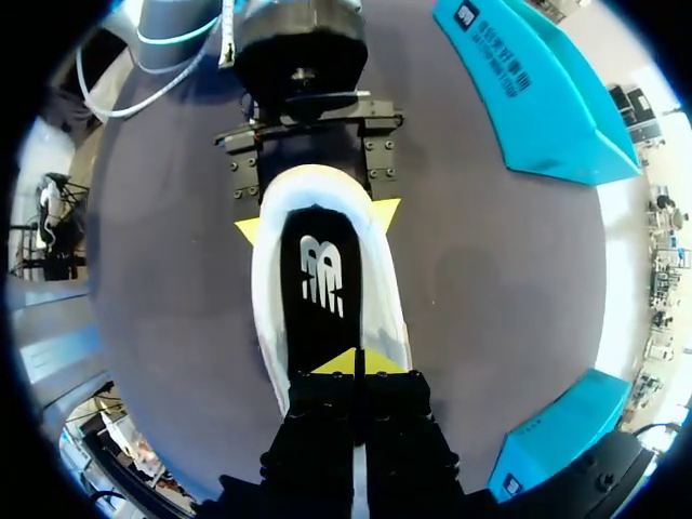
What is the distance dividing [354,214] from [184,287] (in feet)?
0.66

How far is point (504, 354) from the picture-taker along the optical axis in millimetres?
231

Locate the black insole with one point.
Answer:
(321,285)

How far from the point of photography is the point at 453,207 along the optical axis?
21.6 cm

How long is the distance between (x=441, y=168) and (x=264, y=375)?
0.924 feet

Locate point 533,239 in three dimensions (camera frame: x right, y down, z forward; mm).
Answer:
(223, -34, 232)

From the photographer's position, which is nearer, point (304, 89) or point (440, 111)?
point (304, 89)

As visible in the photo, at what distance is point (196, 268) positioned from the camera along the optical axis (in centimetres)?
18.5

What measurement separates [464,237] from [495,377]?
18.7cm

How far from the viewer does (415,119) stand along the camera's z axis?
209mm

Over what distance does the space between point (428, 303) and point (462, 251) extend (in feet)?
0.21

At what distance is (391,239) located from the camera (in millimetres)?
209

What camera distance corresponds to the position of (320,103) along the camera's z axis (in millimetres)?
116

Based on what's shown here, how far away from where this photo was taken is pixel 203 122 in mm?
178

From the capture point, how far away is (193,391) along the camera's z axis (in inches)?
7.26

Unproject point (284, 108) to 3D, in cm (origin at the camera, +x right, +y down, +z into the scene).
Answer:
(-4.9, -10.0, 11.4)

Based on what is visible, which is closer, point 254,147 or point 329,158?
point 254,147

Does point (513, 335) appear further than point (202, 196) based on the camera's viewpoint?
Yes
